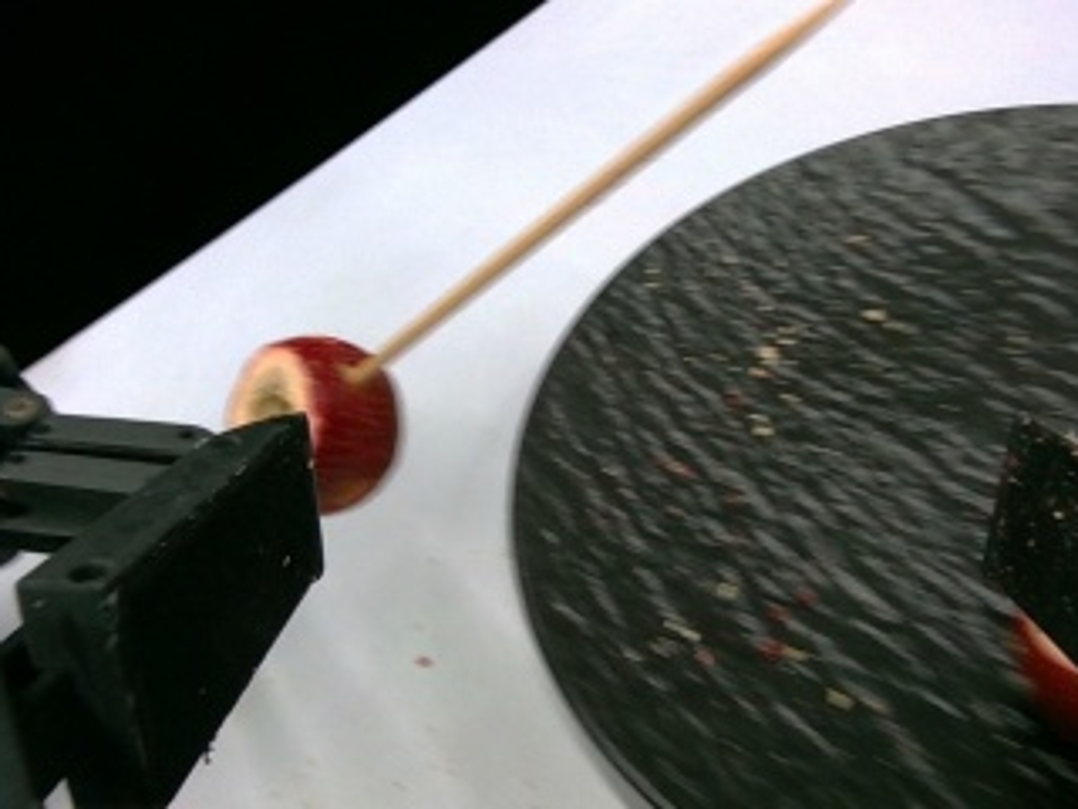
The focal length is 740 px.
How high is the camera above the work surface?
15.8 centimeters.
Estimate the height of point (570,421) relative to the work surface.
2.1 centimeters.
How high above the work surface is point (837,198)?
2.0 centimeters.
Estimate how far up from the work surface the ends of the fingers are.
7.3 centimeters.
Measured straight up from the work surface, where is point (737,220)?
2.2 centimeters.
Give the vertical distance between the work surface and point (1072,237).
1.5 centimeters.
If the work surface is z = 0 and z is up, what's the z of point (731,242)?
2.0 centimeters.
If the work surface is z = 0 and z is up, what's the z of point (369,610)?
0.0 centimeters.
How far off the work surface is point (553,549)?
2.1 centimeters.
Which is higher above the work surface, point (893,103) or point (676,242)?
Point (676,242).
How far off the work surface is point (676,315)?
1.8 centimeters.
